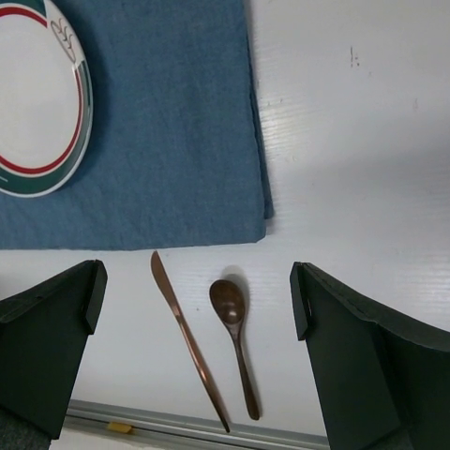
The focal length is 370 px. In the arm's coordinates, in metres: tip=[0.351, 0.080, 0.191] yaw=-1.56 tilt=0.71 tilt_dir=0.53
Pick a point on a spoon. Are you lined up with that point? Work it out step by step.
Spoon: at (226, 295)
Where the gripper would land if lowered straight down: (286, 193)
Offset right in the image ≈ -0.047 m
Offset up in the image ≈ -0.095 m
Image right, in the arm's axes = (cos(yaw), sin(yaw)) = (cos(-1.56), sin(-1.56)) = (0.011, -1.000)
Image up, in the arm's axes = (-sin(yaw), cos(yaw)) = (1.000, 0.011)
Move = offset right × image right + offset up × image up = -0.047 × (0.011, -1.000) + (-0.095) × (1.000, 0.011) = (-0.096, 0.046) m
Target = tip + move = (0.351, 0.080) + (-0.096, 0.046) = (0.255, 0.126) m
Distance to move = √((-0.096)² + 0.046²) = 0.106 m
Lined up (within 0.02 m)? 0.106 ≥ 0.02, so no
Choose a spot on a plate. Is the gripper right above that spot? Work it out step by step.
Plate: at (13, 84)
Where the gripper would land if lowered straight down: (286, 193)
Offset right in the image ≈ -0.277 m
Offset up in the image ≈ 0.093 m
Image right, in the arm's axes = (cos(yaw), sin(yaw)) = (cos(-1.56), sin(-1.56)) = (0.011, -1.000)
Image up, in the arm's axes = (-sin(yaw), cos(yaw)) = (1.000, 0.011)
Move = offset right × image right + offset up × image up = -0.277 × (0.011, -1.000) + 0.093 × (1.000, 0.011) = (0.090, 0.278) m
Target = tip + move = (0.351, 0.080) + (0.090, 0.278) = (0.441, 0.358) m
Distance to move = √(0.090² + 0.278²) = 0.292 m
Lined up (within 0.02 m)? 0.292 ≥ 0.02, so no
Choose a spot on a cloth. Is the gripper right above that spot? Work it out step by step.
Cloth: at (172, 172)
Where the gripper would land if lowered straight down: (286, 193)
Offset right in the image ≈ -0.102 m
Offset up in the image ≈ 0.013 m
Image right, in the arm's axes = (cos(yaw), sin(yaw)) = (cos(-1.56), sin(-1.56)) = (0.011, -1.000)
Image up, in the arm's axes = (-sin(yaw), cos(yaw)) = (1.000, 0.011)
Move = offset right × image right + offset up × image up = -0.102 × (0.011, -1.000) + 0.013 × (1.000, 0.011) = (0.012, 0.102) m
Target = tip + move = (0.351, 0.080) + (0.012, 0.102) = (0.363, 0.182) m
Distance to move = √(0.012² + 0.102²) = 0.103 m
Lined up (within 0.02 m)? 0.103 ≥ 0.02, so no
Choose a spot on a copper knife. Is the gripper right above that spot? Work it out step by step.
Copper knife: at (159, 276)
Where the gripper would land if lowered straight down: (286, 193)
Offset right in the image ≈ -0.124 m
Offset up in the image ≈ -0.095 m
Image right, in the arm's axes = (cos(yaw), sin(yaw)) = (cos(-1.56), sin(-1.56)) = (0.011, -1.000)
Image up, in the arm's axes = (-sin(yaw), cos(yaw)) = (1.000, 0.011)
Move = offset right × image right + offset up × image up = -0.124 × (0.011, -1.000) + (-0.095) × (1.000, 0.011) = (-0.096, 0.123) m
Target = tip + move = (0.351, 0.080) + (-0.096, 0.123) = (0.255, 0.203) m
Distance to move = √((-0.096)² + 0.123²) = 0.156 m
Lined up (within 0.02 m)? 0.156 ≥ 0.02, so no
